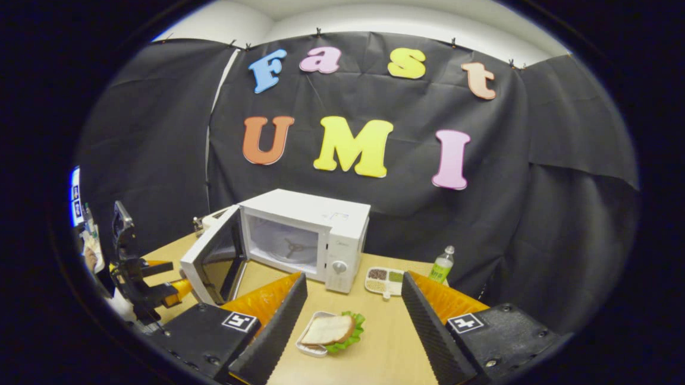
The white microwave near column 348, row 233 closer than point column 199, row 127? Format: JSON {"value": true}
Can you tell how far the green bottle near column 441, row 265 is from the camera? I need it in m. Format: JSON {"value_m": 0.494}
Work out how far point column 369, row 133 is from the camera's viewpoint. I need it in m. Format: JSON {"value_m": 0.869}
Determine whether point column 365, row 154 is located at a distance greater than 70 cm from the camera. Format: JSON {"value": true}
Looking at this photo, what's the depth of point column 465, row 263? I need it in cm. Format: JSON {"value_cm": 78.6}
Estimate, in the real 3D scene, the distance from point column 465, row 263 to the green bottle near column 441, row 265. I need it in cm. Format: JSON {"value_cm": 47.8}
